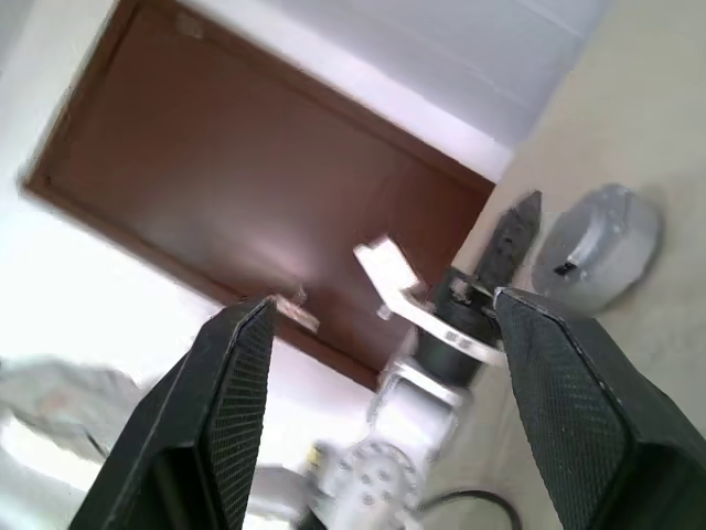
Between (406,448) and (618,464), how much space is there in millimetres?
241

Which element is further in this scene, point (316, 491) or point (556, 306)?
point (316, 491)

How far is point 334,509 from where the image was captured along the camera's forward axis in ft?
0.91

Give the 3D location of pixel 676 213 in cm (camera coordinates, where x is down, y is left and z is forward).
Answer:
(-3.2, -20.1, 26.5)

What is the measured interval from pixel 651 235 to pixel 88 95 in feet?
5.27

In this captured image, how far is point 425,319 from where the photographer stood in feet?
0.95

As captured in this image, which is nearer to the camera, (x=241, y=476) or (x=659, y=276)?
(x=241, y=476)

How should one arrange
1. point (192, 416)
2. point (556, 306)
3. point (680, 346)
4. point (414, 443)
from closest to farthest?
point (192, 416), point (556, 306), point (680, 346), point (414, 443)

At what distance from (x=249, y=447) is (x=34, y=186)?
1.71 meters

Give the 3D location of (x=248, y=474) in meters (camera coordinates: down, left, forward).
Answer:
(0.038, 0.018, 0.079)

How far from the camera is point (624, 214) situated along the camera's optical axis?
28.7cm

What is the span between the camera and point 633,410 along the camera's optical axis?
0.197 ft

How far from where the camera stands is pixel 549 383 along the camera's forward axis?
77 mm

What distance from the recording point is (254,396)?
82 millimetres

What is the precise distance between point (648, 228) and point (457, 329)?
13.8 centimetres

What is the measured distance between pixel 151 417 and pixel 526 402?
0.07 meters

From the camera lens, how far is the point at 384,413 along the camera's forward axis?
11.57 inches

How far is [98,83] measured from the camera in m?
1.38

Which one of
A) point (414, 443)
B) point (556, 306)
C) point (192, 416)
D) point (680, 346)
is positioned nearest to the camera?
point (192, 416)

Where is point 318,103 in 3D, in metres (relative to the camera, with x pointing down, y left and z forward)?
(-0.506, 0.095, 1.355)

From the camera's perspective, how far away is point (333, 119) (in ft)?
4.47

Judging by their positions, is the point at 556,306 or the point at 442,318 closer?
the point at 556,306
